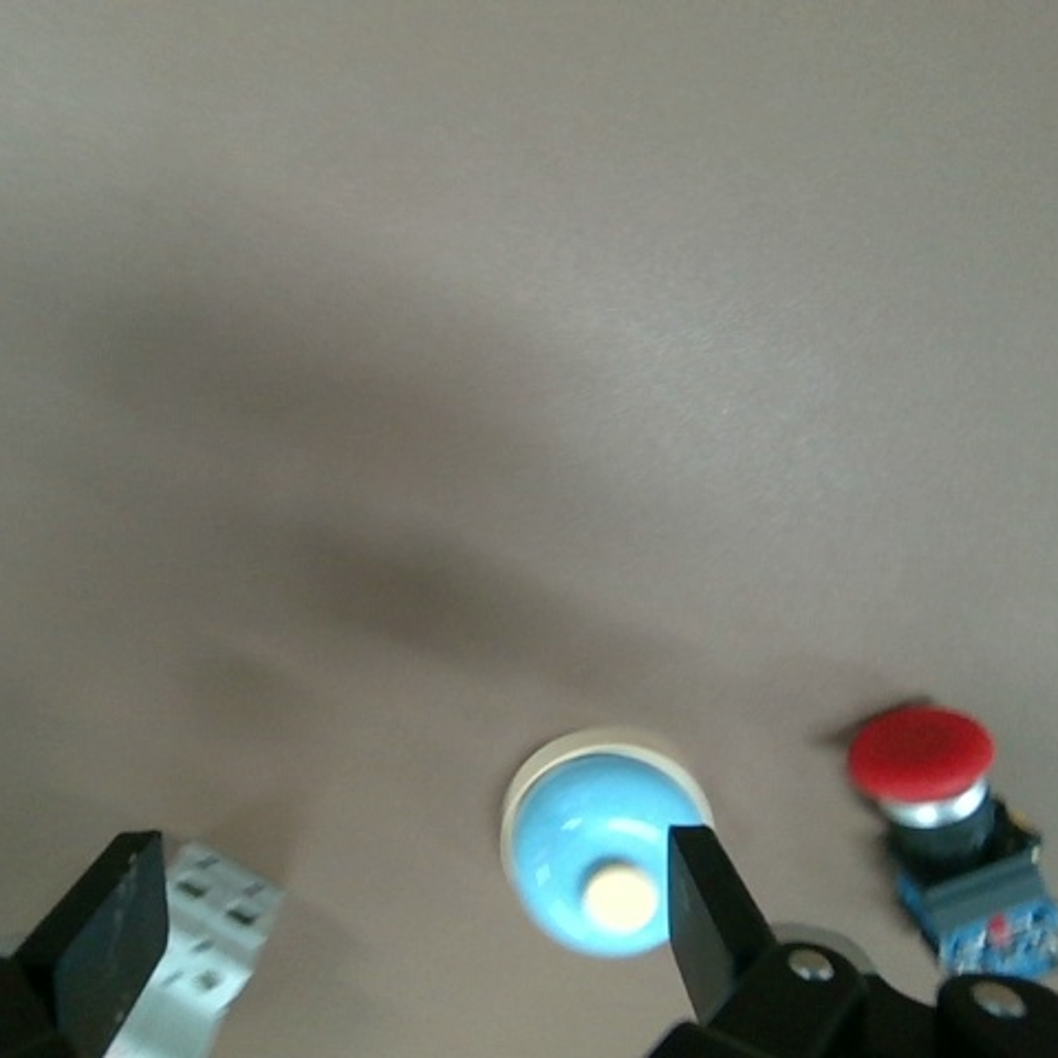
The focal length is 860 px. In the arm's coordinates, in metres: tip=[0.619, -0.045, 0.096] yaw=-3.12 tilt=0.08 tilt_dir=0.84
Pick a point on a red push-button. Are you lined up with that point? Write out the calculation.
Red push-button: at (944, 829)
Spot straight below the gripper: (451, 671)
Error right in the picture ~ 0.137 m
Error up in the picture ~ -0.035 m
Picture right, in the arm's axes = (cos(yaw), sin(yaw)) = (cos(-3.12), sin(-3.12)) = (-1.000, -0.022)
Picture up, in the arm's axes = (-sin(yaw), cos(yaw)) = (0.022, -1.000)
Move = error right * picture right + error up * picture up = 0.137 * (-1.000, -0.022) + (-0.035) * (0.022, -1.000) = (-0.138, 0.032) m
New position = tip + move = (0.619, -0.045) + (-0.138, 0.032) = (0.481, -0.013) m
Length of the move = sqrt((-0.138)**2 + 0.032**2) = 0.142 m
Lined up (within 0.02 m)? 0.142 >= 0.02, so no
